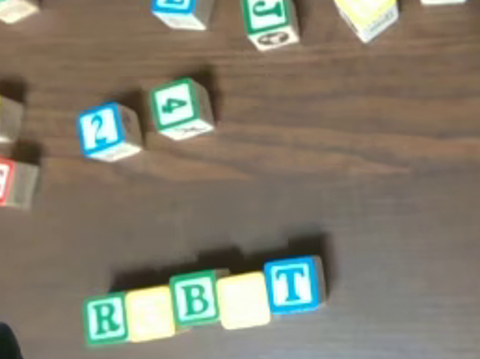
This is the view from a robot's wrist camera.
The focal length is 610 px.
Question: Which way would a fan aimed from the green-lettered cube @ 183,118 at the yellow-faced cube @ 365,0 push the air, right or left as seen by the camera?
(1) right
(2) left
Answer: (1) right

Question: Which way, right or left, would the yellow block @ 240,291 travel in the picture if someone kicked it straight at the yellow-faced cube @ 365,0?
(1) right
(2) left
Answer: (1) right

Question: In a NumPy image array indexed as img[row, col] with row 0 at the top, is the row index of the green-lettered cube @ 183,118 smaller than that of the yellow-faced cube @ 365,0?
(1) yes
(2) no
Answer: (2) no

